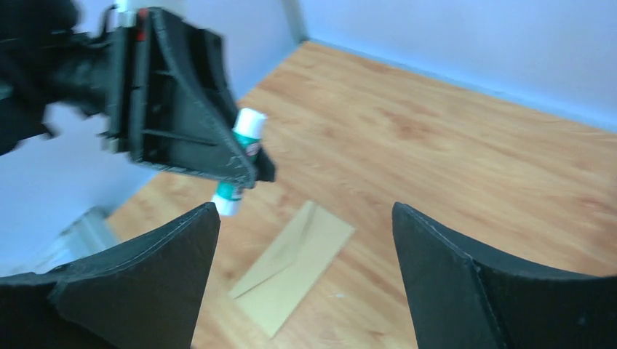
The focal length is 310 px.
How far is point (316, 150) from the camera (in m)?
0.66
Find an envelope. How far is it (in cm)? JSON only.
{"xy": [268, 292], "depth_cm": 51.1}
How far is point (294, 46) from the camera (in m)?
0.94
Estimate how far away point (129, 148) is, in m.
0.20
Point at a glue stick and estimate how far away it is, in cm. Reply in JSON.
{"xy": [251, 119], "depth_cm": 19.5}
